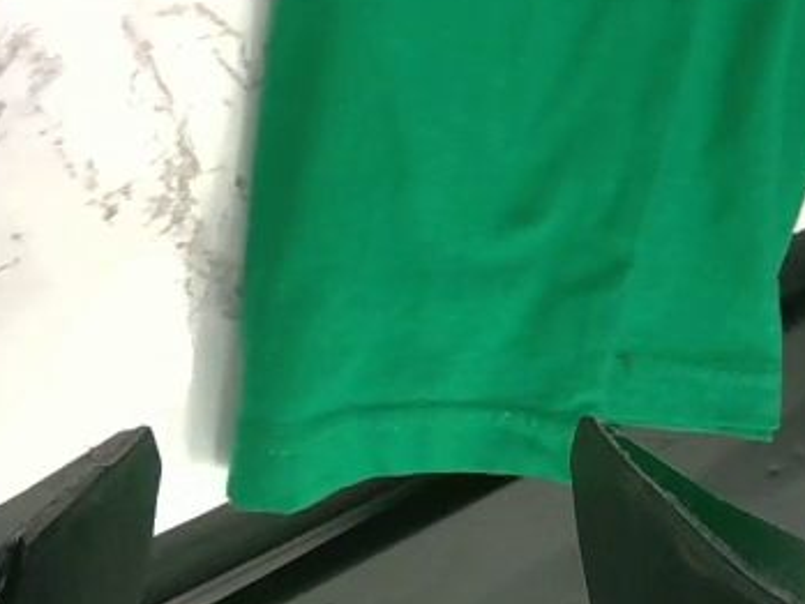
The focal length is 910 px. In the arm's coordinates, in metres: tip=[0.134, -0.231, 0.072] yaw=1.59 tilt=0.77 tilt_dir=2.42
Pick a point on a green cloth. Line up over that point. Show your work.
Green cloth: pixel (570, 12)
Where the gripper would land: (204, 341)
Gap right in the image ≈ 0.098 m
Gap up in the image ≈ 0.069 m
Image right, in the arm's axes = (cos(yaw), sin(yaw)) = (cos(1.59), sin(1.59)) = (-0.019, 1.000)
Image up, in the arm's axes = (-sin(yaw), cos(yaw)) = (-1.000, -0.019)
Move = gap right × image right + gap up × image up = 0.098 × (-0.019, 1.000) + 0.069 × (-1.000, -0.019) = (-0.071, 0.097) m
Goal = tip + move = (0.134, -0.231) + (-0.071, 0.097) = (0.063, -0.134) m
Length of the move = √((-0.071)² + 0.097²) = 0.120 m
Lined up already (within 0.02 m)? 0.120 ≥ 0.02, so no
